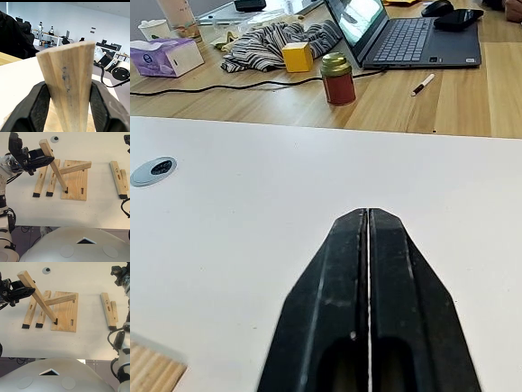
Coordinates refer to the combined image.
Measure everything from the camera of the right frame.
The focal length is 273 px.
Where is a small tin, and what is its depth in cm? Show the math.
Location: (337, 78)
Endpoints: (322, 81), (352, 76)
Size in the image = √((352 - 322)² + (81 - 76)²) = 30 px
Real size ≈ 5.2 cm
Depth = focal length × real size / size in the image = 273 × 5.2 / 30 = 47.3 cm
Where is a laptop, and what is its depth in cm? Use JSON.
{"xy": [398, 27], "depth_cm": 74.3}
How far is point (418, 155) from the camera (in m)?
0.353
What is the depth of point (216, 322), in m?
0.223
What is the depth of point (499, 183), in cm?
30.3
